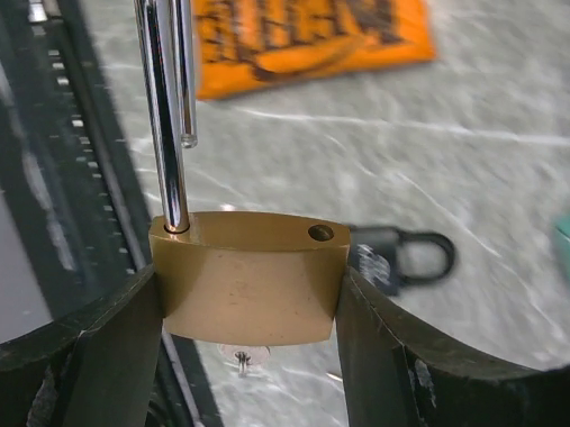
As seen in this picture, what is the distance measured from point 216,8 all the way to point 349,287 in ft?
0.806

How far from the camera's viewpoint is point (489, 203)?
0.317 m

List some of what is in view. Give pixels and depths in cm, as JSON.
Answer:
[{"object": "brass padlock", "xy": [247, 275], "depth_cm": 12.4}]

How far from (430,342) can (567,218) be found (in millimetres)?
275

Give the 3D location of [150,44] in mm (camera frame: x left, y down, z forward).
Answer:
(29, -37, 95)

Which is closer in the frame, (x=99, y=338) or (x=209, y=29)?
(x=99, y=338)

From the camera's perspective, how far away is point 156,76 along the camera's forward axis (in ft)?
0.323

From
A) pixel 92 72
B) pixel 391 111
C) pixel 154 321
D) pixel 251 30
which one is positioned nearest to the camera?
pixel 154 321

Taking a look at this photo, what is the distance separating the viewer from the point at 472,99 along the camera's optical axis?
0.305 metres

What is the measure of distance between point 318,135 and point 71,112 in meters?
0.224

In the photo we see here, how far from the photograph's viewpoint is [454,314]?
33.9 centimetres

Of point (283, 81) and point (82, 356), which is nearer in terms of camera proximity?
point (82, 356)

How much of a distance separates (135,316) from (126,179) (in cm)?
30.6

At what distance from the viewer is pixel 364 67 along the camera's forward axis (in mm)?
300

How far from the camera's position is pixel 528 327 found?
0.327 meters

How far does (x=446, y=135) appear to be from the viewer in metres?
0.314

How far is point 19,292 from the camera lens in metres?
0.443

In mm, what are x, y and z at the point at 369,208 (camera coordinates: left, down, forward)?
(-63, -4, 338)
